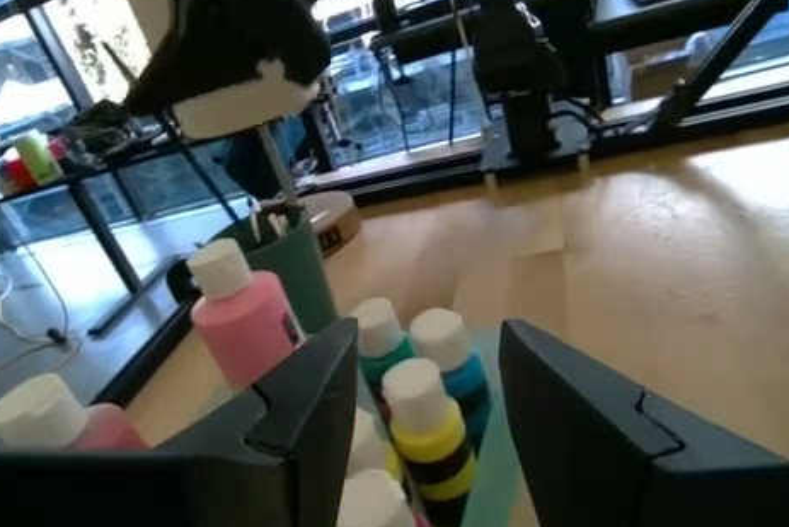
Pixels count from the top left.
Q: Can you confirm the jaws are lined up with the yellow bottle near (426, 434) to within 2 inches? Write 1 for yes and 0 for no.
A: 0
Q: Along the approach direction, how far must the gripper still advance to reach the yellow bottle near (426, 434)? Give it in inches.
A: About 4.2 inches along the axis.
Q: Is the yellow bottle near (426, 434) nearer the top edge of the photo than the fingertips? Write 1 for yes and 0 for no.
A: 0.
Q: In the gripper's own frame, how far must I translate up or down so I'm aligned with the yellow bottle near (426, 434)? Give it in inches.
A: It's 4.2 inches down.
